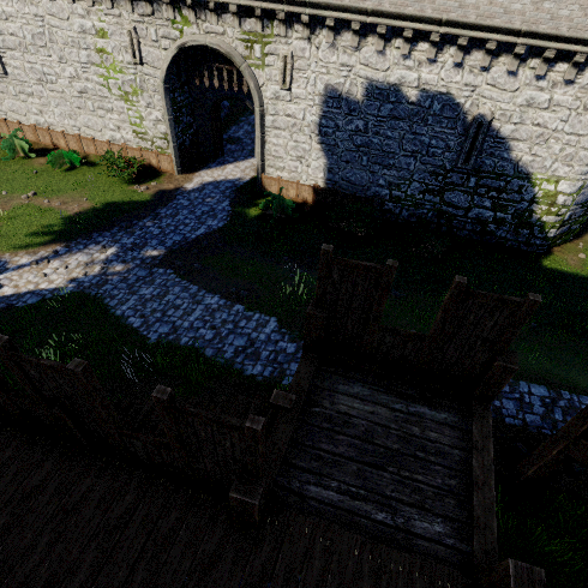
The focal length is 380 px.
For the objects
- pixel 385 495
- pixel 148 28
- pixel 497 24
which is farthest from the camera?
pixel 148 28

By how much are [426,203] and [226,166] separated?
11.9 meters

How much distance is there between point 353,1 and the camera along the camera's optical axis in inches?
576

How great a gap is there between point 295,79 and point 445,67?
243 inches

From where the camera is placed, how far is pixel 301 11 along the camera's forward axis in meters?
15.4

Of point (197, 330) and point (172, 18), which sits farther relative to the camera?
point (172, 18)

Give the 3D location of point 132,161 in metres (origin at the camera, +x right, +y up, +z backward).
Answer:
(-8.71, 7.08, -21.45)

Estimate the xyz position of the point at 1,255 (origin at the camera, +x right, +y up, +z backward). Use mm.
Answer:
(-12118, 1556, -16351)

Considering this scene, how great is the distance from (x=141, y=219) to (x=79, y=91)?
8362mm

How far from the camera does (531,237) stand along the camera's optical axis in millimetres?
18358

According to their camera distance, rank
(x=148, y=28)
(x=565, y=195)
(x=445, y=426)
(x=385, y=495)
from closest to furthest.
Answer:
1. (x=385, y=495)
2. (x=445, y=426)
3. (x=565, y=195)
4. (x=148, y=28)

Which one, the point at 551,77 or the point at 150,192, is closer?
the point at 551,77

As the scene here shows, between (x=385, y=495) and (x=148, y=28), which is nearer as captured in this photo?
(x=385, y=495)

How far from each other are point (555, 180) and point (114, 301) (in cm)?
1872

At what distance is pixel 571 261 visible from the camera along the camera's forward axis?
60.3 ft

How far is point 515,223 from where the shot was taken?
18211 millimetres

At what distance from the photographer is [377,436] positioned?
5870 millimetres

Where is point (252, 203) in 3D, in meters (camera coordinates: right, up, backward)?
(-2.16, 4.68, -20.54)

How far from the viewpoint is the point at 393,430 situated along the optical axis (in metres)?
5.96

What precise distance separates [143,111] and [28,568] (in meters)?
21.1

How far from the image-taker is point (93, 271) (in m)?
15.9

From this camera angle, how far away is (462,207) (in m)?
18.5

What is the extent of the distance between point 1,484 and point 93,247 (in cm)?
1373
